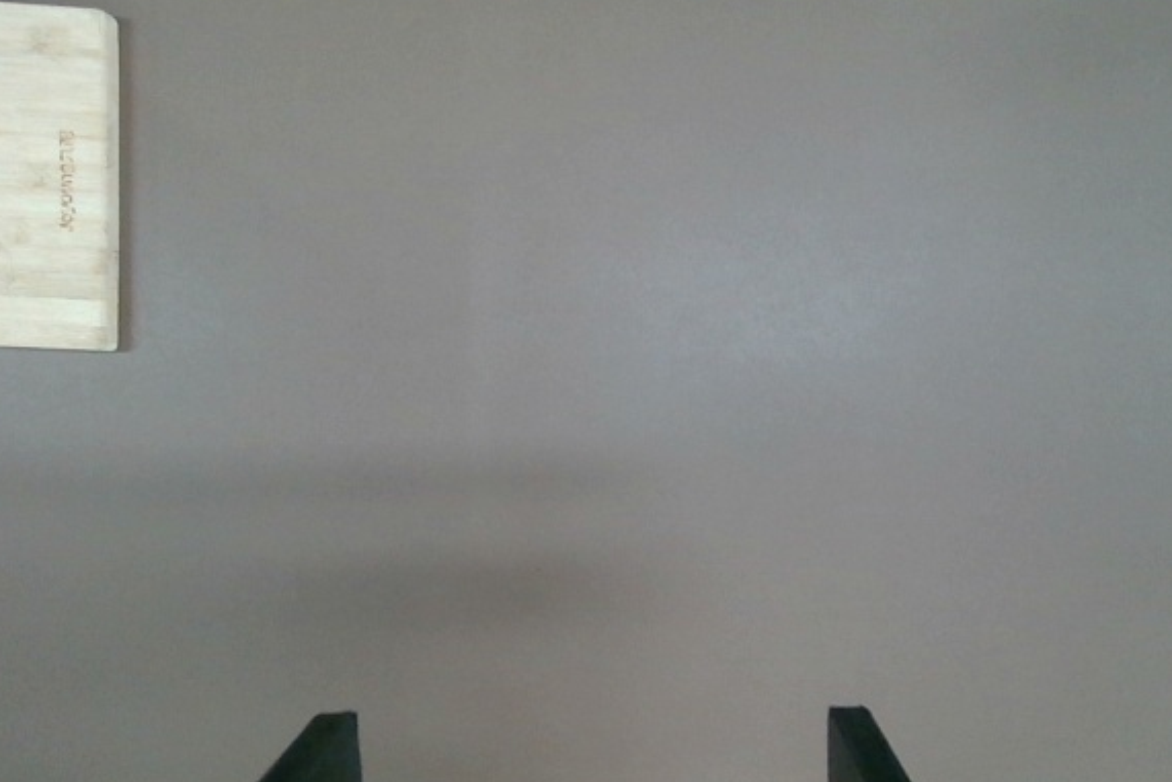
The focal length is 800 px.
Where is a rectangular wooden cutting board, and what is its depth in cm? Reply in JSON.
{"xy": [52, 58], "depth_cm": 56.0}
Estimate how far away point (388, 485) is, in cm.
59.9
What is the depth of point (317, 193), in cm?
58.2
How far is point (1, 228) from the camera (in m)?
0.567
